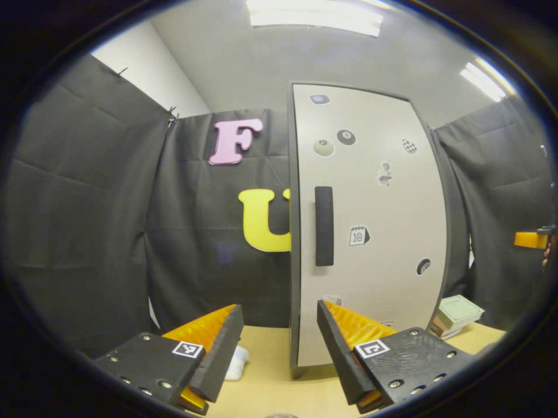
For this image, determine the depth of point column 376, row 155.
Approximately 34.0 cm
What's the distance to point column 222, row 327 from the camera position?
Approximately 9.8 cm
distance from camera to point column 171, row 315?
Approximately 76.4 cm
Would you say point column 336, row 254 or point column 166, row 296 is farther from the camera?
Point column 166, row 296
